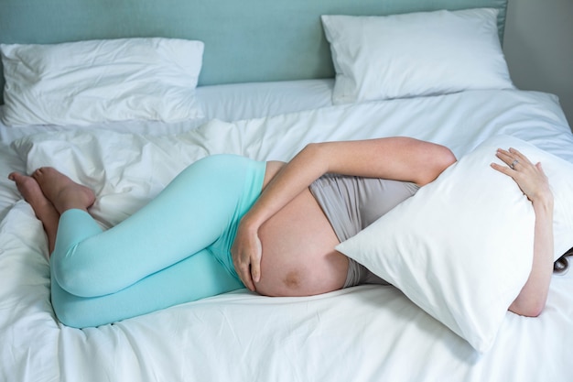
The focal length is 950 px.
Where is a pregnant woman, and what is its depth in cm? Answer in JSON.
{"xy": [240, 225], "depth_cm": 256.1}
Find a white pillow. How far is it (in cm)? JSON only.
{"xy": [416, 54], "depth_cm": 369.7}
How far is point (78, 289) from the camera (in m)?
2.41
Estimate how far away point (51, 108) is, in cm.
353.8
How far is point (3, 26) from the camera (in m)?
3.76
